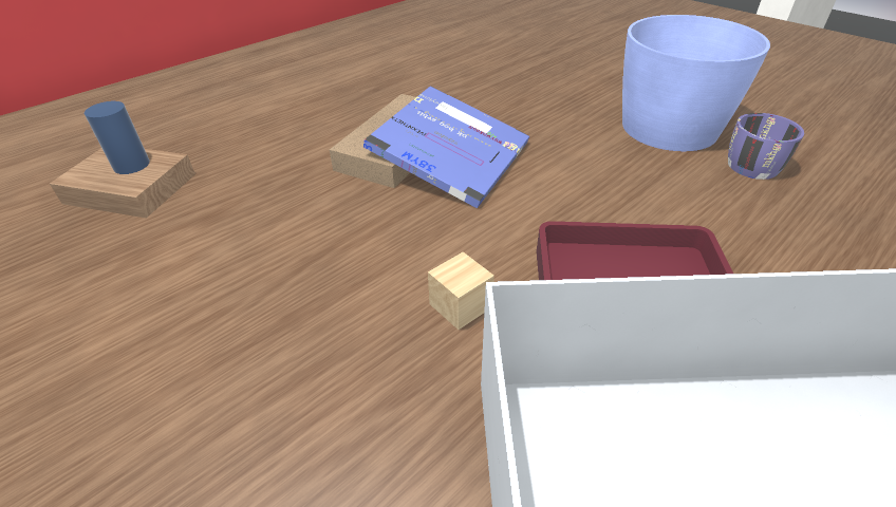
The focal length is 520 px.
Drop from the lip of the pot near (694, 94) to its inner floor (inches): 3.5
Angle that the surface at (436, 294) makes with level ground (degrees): 90
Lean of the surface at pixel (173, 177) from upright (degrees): 0
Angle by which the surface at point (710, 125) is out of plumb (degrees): 11
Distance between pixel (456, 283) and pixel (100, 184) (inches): 12.7
